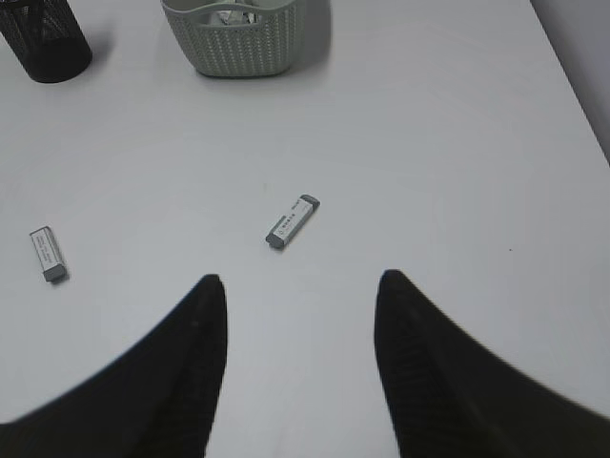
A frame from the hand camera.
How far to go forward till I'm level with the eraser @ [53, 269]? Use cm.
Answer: 24.1 centimetres
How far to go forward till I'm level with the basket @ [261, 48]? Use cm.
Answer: 41.9 centimetres
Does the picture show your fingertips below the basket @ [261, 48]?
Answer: yes
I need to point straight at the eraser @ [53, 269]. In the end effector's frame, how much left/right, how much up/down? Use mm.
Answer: left 201 millimetres, then down 132 millimetres
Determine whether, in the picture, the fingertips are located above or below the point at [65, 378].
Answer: above
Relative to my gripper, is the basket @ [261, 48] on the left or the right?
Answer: left
